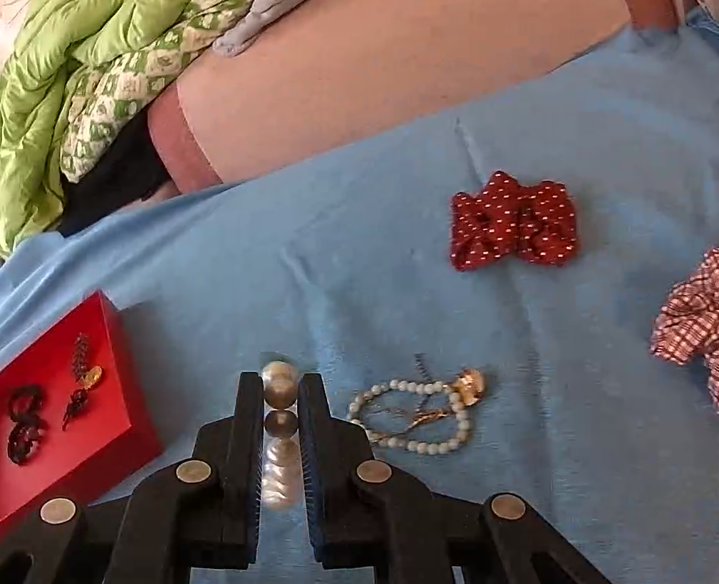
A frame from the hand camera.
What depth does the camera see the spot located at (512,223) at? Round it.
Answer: 10 inches
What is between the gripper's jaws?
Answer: a row of pearl-like beads
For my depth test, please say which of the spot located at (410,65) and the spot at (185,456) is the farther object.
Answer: The spot located at (410,65)
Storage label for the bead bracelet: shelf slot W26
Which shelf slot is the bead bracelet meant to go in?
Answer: slot W26
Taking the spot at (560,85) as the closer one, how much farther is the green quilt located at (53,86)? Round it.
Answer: 6 inches
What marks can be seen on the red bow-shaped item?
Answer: It has small white dots all over it.
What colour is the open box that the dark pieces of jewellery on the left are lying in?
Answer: red
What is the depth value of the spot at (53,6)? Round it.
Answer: 19 inches
